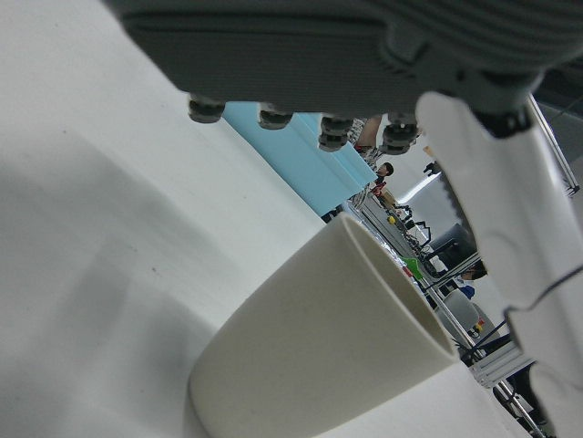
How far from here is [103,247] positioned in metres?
0.215

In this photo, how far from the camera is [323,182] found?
70.4 cm

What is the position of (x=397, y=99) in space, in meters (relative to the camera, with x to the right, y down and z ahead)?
(0.027, -0.030, 0.108)

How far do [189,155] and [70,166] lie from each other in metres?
0.172

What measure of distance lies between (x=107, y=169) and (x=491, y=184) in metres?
0.236

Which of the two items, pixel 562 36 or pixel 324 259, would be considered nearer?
pixel 562 36

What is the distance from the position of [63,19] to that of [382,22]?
38.2 centimetres

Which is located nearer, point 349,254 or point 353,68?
point 353,68

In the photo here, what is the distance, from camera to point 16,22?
0.299 metres

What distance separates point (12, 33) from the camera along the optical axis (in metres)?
0.283

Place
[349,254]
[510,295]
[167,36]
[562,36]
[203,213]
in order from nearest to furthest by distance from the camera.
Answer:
[562,36], [167,36], [510,295], [349,254], [203,213]

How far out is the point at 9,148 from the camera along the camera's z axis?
0.678 feet

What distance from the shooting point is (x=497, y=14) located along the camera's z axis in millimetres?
77

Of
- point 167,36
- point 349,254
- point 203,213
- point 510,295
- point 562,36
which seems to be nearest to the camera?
point 562,36

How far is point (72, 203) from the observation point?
21.8 cm

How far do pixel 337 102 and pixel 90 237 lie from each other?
0.157 meters

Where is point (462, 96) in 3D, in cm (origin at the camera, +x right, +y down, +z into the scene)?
(3.7, -2.6, 9.2)

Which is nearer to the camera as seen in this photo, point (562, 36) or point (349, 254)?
point (562, 36)

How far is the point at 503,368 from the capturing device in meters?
0.907

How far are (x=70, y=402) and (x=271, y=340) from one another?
0.248 feet

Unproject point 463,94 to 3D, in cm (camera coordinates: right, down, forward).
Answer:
(3.7, -2.7, 9.1)

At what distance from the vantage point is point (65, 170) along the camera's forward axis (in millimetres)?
232

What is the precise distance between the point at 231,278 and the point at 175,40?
225 millimetres
